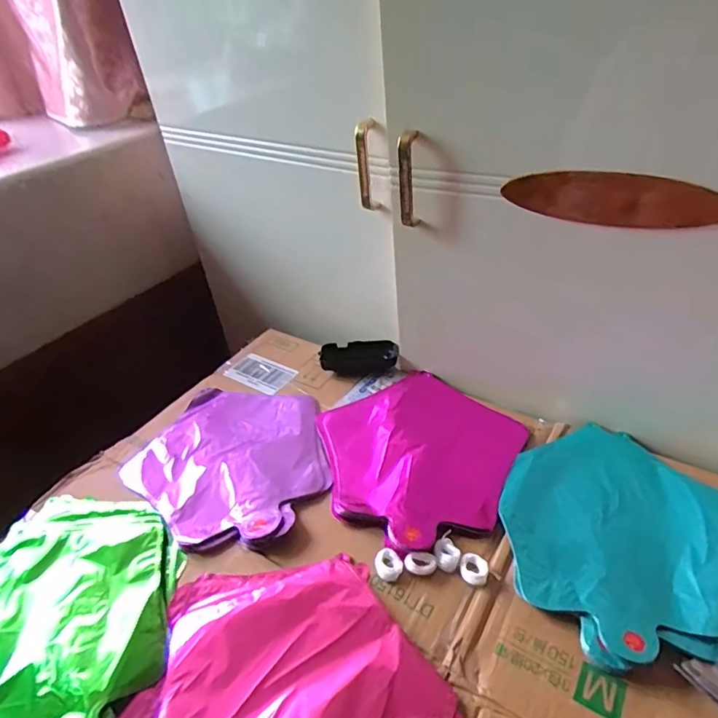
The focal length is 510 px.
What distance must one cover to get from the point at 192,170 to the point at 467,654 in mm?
964

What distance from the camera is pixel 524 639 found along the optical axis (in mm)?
439

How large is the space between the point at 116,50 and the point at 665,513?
1321mm

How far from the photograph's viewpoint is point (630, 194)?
454 millimetres

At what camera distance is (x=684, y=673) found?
15.42 inches

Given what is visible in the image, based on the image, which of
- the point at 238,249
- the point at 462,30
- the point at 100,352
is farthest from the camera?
the point at 238,249

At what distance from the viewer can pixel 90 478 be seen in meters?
0.643

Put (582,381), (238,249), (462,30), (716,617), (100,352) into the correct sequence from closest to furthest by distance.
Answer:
(716,617), (462,30), (582,381), (100,352), (238,249)

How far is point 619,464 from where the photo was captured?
1.888 ft

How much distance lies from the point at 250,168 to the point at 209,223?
0.162m

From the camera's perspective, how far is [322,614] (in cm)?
45.9

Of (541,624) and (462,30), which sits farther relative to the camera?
(462,30)

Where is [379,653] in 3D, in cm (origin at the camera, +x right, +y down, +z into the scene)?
(1.7, 24.9, 43.2)

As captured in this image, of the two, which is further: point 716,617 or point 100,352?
point 100,352

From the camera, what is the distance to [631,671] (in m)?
0.405

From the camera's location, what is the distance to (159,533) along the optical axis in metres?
0.553

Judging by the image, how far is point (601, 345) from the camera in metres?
0.647

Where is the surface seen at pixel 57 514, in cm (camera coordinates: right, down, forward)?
(-35.4, 18.3, 60.2)

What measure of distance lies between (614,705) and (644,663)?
0.040 metres

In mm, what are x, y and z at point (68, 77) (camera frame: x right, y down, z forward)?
(-627, -608, 1106)

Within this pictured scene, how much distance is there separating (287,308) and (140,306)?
55.7 centimetres

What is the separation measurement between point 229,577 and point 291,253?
107.1cm

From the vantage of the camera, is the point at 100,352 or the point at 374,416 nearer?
the point at 374,416
